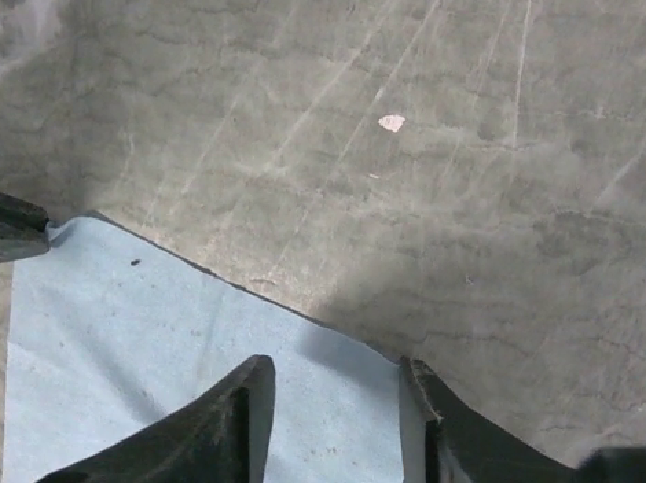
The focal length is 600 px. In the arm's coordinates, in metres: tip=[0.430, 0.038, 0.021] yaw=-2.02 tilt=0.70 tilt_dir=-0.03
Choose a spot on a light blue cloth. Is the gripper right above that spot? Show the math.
Light blue cloth: pixel (131, 332)
Going straight down, the gripper lands at: (349, 358)
Error right in the image ≈ -0.069 m
Error up in the image ≈ 0.000 m
Image right, in the arm's axes = (cos(yaw), sin(yaw)) = (cos(-2.02), sin(-2.02)) = (-0.434, -0.901)
Image up, in the arm's axes = (-sin(yaw), cos(yaw)) = (0.901, -0.434)
Move = error right × image right + error up × image up = -0.069 × (-0.434, -0.901) + 0.000 × (0.901, -0.434) = (0.030, 0.062) m
Goal = tip + move = (0.430, 0.038) + (0.030, 0.062) = (0.460, 0.100) m
Length of the move = √(0.030² + 0.062²) = 0.069 m
Lined up (within 0.02 m)? 0.069 ≥ 0.02, so no
